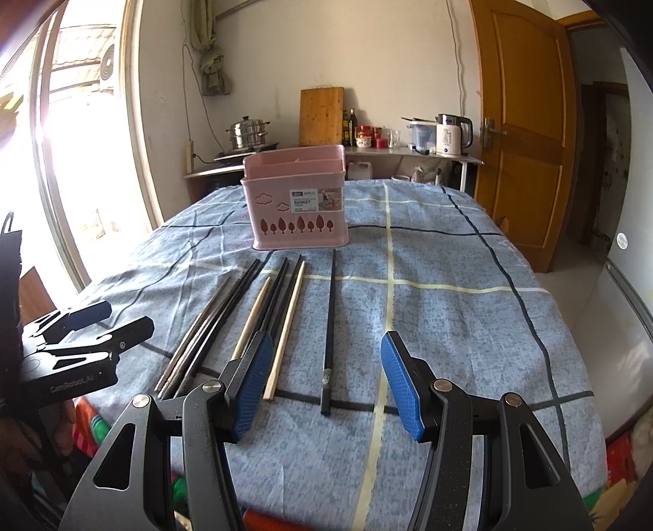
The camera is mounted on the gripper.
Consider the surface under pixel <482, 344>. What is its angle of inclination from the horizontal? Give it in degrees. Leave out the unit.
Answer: 0
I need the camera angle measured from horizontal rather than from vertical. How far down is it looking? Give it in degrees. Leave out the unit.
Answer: 32
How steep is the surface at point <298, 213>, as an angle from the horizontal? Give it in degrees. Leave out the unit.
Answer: 86
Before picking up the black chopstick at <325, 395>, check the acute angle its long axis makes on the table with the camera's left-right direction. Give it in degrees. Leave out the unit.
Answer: 86
